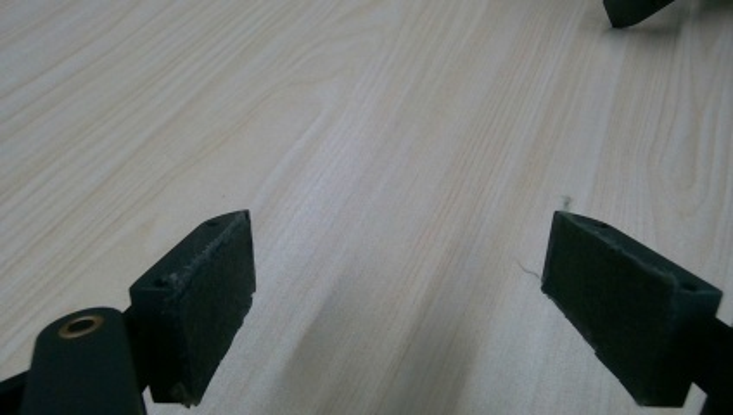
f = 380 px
### What's the spatial distance between the surface at [327, 350] and the surface at [68, 78]? [meters]
0.190m

### Which is farther out, the surface at [671, 374] or the surface at [369, 319]?
the surface at [369, 319]

### How far does the camera sit from the surface at [479, 291]? [meters]
0.136m

